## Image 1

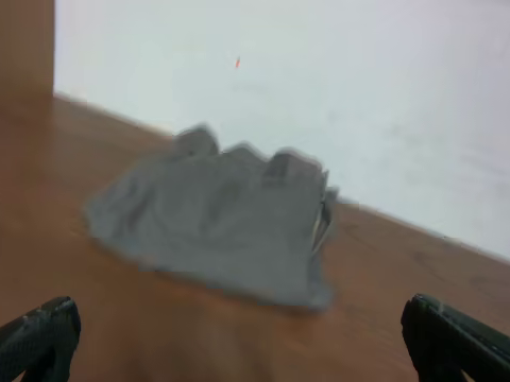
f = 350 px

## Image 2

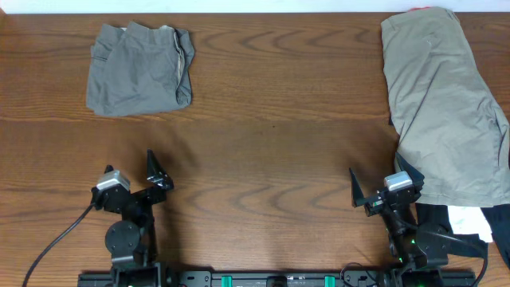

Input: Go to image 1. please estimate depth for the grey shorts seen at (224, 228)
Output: Roughly 37.2 cm from the viewpoint.
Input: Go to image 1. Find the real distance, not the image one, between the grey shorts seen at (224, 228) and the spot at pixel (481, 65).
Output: It's about 44.4 cm.
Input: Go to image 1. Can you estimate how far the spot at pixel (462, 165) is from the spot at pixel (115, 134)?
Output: It's about 58.1 cm.
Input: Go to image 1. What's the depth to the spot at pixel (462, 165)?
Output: About 56.4 cm from the camera.
